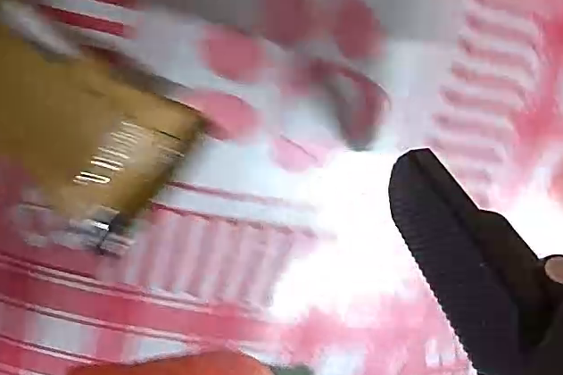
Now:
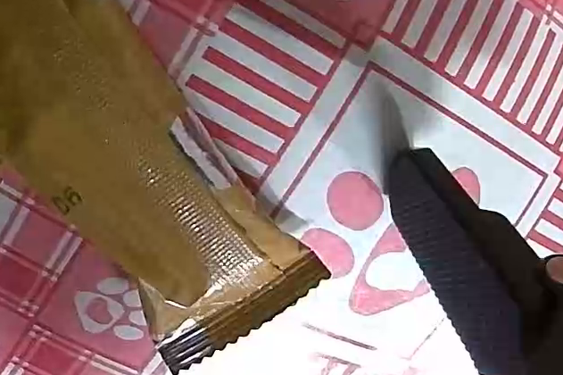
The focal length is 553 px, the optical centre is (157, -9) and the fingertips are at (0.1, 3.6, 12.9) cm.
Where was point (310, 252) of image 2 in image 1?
[197, 112]
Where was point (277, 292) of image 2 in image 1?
[177, 159]
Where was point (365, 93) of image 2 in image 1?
out of view
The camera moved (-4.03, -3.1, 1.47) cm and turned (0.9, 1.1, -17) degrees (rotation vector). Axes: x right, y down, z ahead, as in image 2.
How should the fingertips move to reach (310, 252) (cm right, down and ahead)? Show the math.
Same point in image 1: (197, 112)
Lens distortion: too large to triangulate
Depth ≈ 12.2 cm
Right of the camera ≈ 3.8 cm
Down from the camera ≈ 6.4 cm
From the fingertips = (right, down, depth) - fingertips = (3.8, 6.4, 12.2) - (0.1, 3.6, 12.9) = (3.7, 2.8, -0.7) cm
Between the fingers? no
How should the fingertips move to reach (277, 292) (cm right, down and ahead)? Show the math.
Same point in image 1: (177, 159)
Lens distortion: too large to triangulate
Depth ≈ 11.9 cm
Right of the camera ≈ 2.9 cm
Down from the camera ≈ 7.4 cm
From the fingertips = (right, down, depth) - fingertips = (2.9, 7.4, 11.9) - (0.1, 3.6, 12.9) = (2.8, 3.8, -1.0) cm
Between the fingers? no
